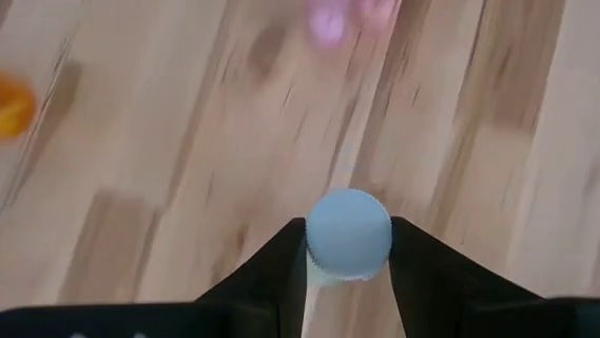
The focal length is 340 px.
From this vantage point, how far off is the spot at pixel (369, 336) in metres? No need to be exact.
The distance between the lens and the spot at pixel (369, 336) is 0.17 m.
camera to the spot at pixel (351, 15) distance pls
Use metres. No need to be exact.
The depth at the spot at pixel (351, 15) is 0.19 m.
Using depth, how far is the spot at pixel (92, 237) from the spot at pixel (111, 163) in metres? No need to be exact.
The distance of the spot at pixel (92, 237) from the spot at pixel (111, 163) is about 0.04 m.
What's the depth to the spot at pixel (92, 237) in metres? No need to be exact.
The distance from the camera to the spot at pixel (92, 237) is 0.19 m.
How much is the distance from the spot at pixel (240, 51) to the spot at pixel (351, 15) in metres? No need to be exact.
A string stretched from the spot at pixel (240, 51) to the spot at pixel (351, 15) would measure 0.07 m.
